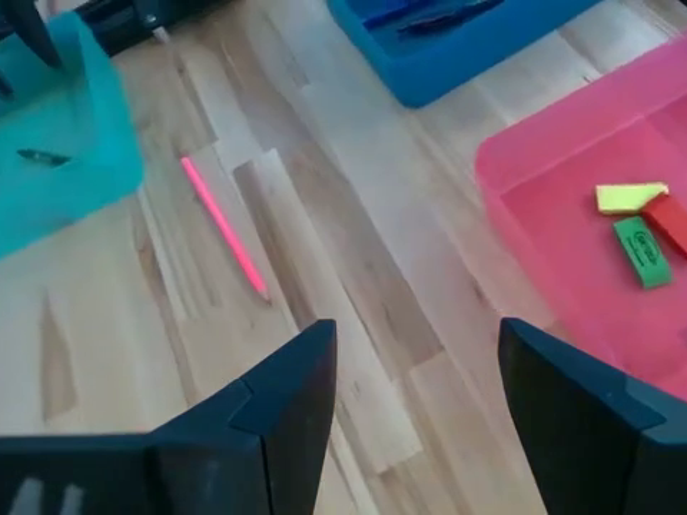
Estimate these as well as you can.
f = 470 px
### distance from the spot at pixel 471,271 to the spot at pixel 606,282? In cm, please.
The spot at pixel 471,271 and the spot at pixel 606,282 sit about 9.1 centimetres from each other.

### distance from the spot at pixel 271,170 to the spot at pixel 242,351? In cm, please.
The spot at pixel 271,170 and the spot at pixel 242,351 sit about 15.8 centimetres from each other.

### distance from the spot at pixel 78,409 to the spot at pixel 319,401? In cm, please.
The spot at pixel 78,409 and the spot at pixel 319,401 sit about 36.1 centimetres from each other.

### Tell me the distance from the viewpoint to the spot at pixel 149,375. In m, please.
The camera is separated from the spot at pixel 149,375 by 0.368 metres.

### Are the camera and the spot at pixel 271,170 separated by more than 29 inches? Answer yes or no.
no

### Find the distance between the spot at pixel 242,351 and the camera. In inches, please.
The spot at pixel 242,351 is at a depth of 14.0 inches.

